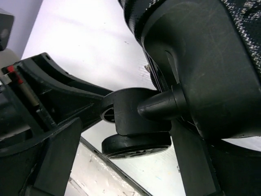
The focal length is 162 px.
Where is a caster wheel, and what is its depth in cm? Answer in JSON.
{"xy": [136, 145], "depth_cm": 10.9}
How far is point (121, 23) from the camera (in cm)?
36.1
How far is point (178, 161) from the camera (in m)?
0.125
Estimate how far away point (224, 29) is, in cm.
6.8
